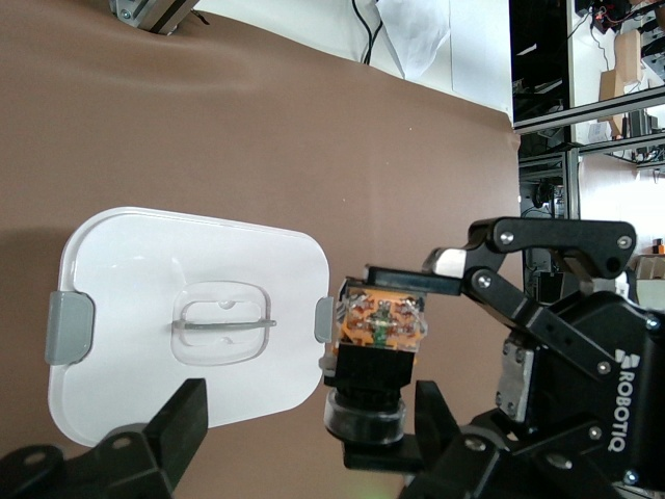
Comparing pixel (2, 295) and pixel (238, 436), the more distant object is pixel (238, 436).
Along the camera's viewing axis, pixel (83, 276) is 37.3 cm out.
Along the camera's viewing axis, pixel (218, 242) is 46.7 cm out.
